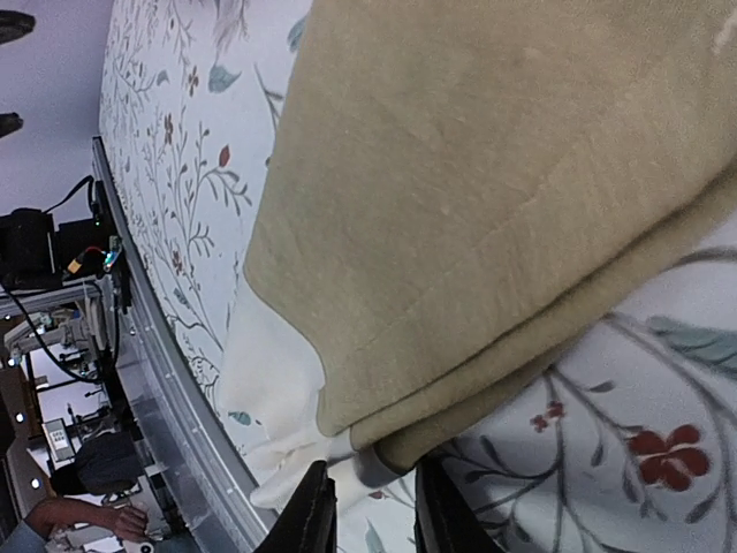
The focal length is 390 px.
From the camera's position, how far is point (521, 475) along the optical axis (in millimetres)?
74

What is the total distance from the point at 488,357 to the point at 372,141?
49mm

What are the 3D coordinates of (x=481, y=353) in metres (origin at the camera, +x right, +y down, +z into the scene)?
(0.020, 0.014, 0.067)

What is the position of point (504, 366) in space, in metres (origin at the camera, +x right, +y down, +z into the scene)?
(0.023, 0.016, 0.064)

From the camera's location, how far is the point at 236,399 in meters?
0.154

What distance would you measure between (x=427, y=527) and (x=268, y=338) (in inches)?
3.27

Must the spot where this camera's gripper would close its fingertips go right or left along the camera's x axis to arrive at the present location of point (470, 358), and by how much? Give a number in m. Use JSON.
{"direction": "right", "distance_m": 0.017}

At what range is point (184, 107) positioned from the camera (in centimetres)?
16.9

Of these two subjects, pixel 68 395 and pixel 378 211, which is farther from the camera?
pixel 68 395

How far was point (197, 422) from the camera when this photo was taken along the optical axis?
0.258 meters

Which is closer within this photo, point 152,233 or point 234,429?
point 234,429

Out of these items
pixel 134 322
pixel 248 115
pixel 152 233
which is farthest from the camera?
pixel 134 322

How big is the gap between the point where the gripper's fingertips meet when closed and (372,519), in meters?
0.040

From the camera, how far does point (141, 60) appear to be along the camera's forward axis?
0.230 m

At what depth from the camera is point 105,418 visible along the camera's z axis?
8.095ft

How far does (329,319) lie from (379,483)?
1.83 inches

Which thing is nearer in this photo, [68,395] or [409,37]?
[409,37]

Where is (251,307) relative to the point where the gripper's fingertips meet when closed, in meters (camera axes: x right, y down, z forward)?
(-0.043, -0.041, 0.040)

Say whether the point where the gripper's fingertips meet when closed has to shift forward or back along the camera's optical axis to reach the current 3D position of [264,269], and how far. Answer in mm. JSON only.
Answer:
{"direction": "forward", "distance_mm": 24}

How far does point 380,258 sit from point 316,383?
5.1cm

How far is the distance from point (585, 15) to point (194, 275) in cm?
19.8

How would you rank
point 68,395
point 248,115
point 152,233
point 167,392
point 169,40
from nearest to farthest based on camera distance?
point 248,115
point 169,40
point 152,233
point 167,392
point 68,395

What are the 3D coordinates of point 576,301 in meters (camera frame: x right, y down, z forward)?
(0.032, 0.004, 0.055)

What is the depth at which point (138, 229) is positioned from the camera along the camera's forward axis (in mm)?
280

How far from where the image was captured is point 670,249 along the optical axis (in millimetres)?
46

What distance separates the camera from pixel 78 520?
62.5 cm
